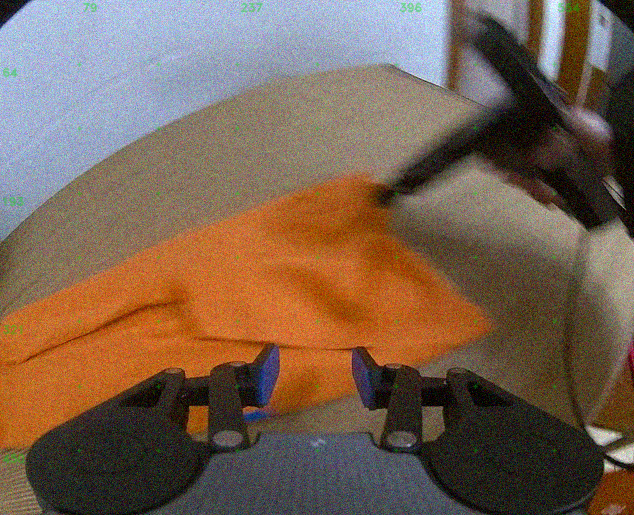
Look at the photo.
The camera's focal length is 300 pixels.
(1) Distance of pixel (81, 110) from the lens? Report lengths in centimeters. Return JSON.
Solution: {"estimate_cm": 39.7}
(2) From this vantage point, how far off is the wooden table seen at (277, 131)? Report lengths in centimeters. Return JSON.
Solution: {"estimate_cm": 43.6}
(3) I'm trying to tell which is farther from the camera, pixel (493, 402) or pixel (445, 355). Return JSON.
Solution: {"estimate": "pixel (445, 355)"}
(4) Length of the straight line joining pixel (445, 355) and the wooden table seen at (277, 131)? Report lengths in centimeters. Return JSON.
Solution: {"estimate_cm": 40.3}
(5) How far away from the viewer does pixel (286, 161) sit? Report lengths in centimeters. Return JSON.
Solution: {"estimate_cm": 38.0}
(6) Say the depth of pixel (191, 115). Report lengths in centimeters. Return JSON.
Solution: {"estimate_cm": 54.1}
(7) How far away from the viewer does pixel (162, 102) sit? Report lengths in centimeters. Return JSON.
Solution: {"estimate_cm": 47.9}
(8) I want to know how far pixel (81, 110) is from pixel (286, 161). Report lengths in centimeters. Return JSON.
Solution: {"estimate_cm": 47.0}
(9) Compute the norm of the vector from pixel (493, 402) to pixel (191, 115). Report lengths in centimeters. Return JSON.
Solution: {"estimate_cm": 68.3}
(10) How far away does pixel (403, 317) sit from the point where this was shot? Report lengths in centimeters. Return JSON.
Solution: {"estimate_cm": 22.7}
